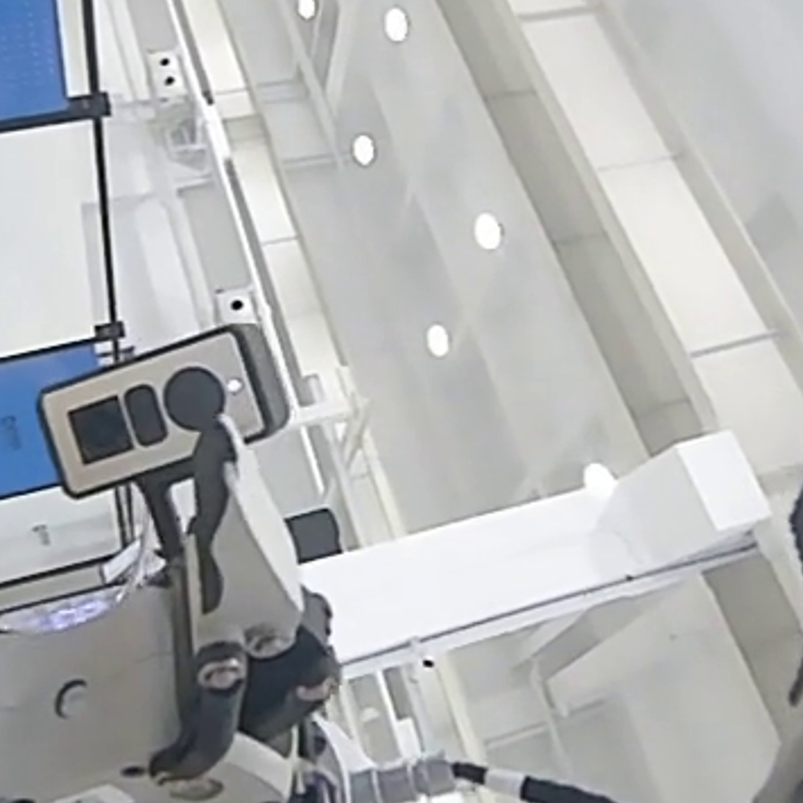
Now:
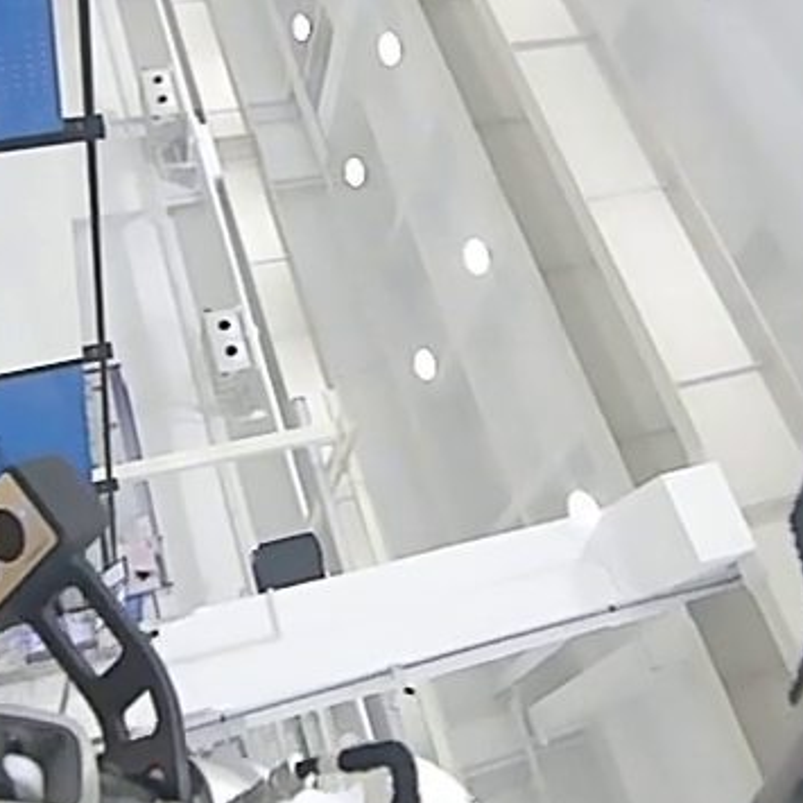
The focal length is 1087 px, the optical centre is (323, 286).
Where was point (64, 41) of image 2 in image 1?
[67, 20]
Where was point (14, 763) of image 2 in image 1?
moved
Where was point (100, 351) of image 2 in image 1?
[112, 331]
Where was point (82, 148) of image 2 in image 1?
[88, 127]
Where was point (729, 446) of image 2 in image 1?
[743, 415]
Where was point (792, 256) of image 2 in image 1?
out of view
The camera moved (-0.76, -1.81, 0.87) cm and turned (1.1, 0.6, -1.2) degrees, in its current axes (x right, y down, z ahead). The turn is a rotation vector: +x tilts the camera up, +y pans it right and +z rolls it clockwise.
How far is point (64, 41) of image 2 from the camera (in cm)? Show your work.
In image 1: (67, 20)
Lens distortion: small
With the camera's turn undone = (67, 20) rotated by (-1.1, -0.6, 1.2) degrees = (62, 36)
Parallax in y = 36 - 41 = -5 px, too small to triangulate
Depth ~ 299.9 cm
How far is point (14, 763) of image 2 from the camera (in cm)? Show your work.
In image 1: it moved, so can't triangulate
Depth ~ 28.8 cm
